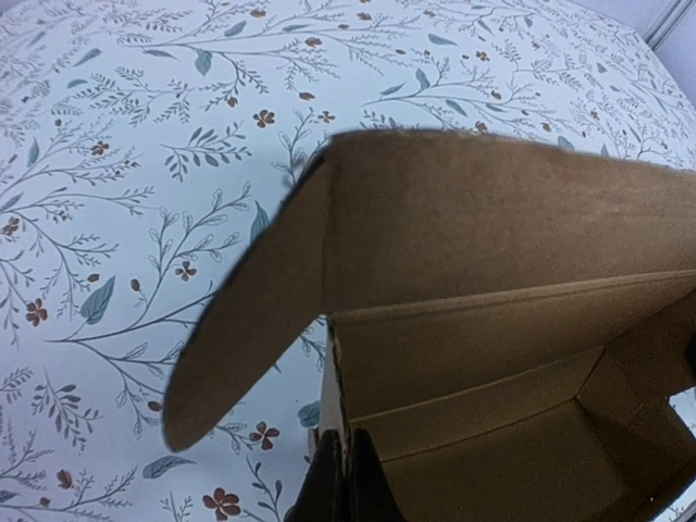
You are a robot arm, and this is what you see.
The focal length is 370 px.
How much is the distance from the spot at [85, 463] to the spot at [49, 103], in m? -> 0.292 meters.
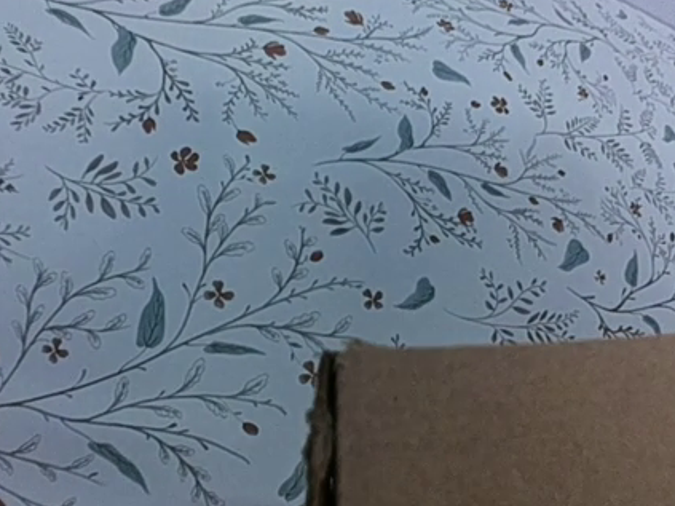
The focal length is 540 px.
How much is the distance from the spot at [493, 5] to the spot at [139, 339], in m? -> 0.400 meters.
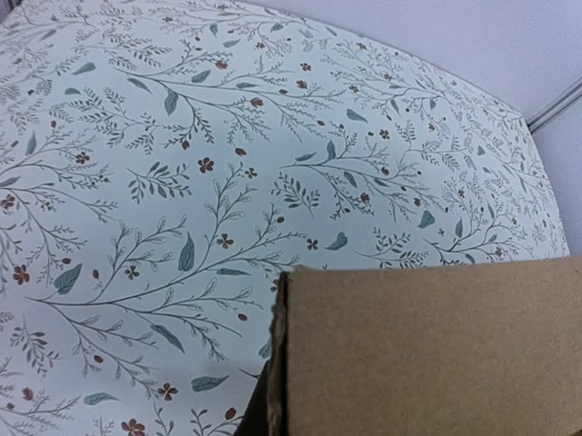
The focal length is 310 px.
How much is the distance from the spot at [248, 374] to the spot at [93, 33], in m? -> 0.455 meters.
